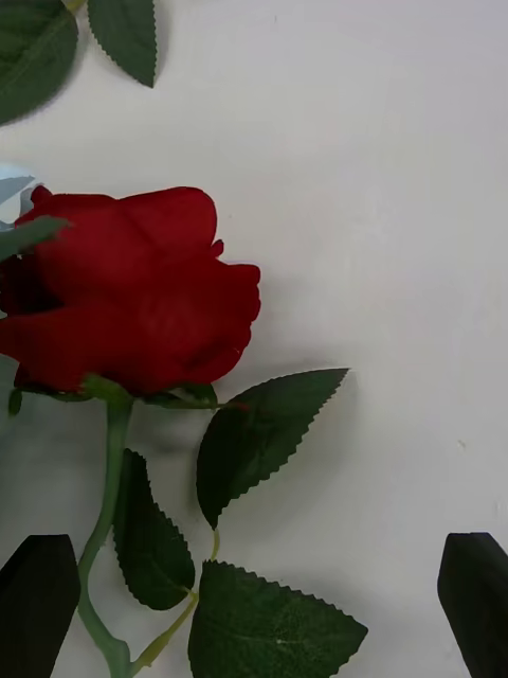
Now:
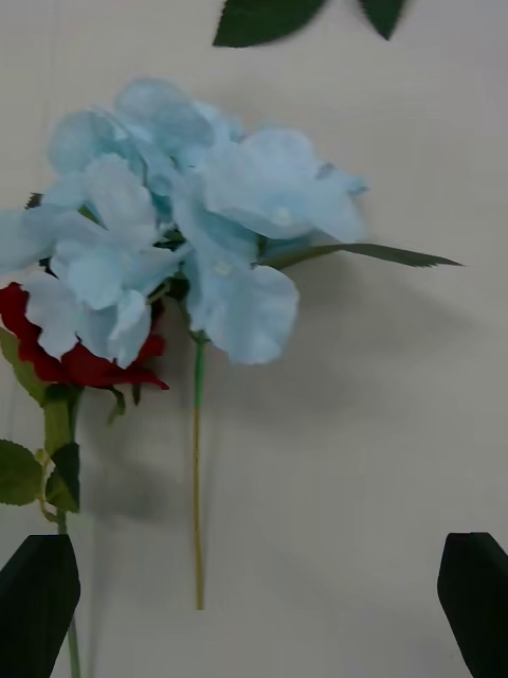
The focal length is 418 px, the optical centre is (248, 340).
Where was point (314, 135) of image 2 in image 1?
hidden
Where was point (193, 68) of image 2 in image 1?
out of view
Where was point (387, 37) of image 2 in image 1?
[152, 85]
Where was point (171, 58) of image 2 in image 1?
out of view
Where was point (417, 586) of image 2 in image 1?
out of view
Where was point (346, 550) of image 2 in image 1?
out of view
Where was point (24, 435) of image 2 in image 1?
out of view
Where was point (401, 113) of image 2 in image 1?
[187, 157]
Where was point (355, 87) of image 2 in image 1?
[127, 142]
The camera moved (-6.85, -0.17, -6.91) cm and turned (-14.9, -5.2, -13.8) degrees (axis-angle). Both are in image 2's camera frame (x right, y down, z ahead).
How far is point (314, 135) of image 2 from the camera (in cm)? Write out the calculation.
Same point in image 1: hidden, so can't triangulate
Estimated depth: about 23.1 cm
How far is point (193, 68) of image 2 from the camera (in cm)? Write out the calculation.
Same point in image 1: out of view, so can't triangulate
Estimated depth: about 24.4 cm
